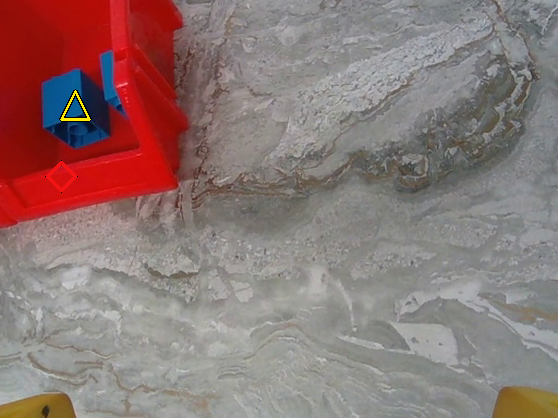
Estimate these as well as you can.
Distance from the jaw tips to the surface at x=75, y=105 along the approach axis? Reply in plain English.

Projected onto the approach axis, the distance from the fingertips to the surface at x=75, y=105 comes to 23.1 cm.

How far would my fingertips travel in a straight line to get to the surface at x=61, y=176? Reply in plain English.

The gap from the gripper tips to the surface at x=61, y=176 is around 22.8 cm.

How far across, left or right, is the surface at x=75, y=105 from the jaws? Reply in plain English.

The TCP must translate sideways to align with the surface at x=75, y=105, by 13.8 cm to the left.

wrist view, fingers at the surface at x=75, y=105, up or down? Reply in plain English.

To aim directly at the surface at x=75, y=105, the end effector must shift, in its own camera frame, up.

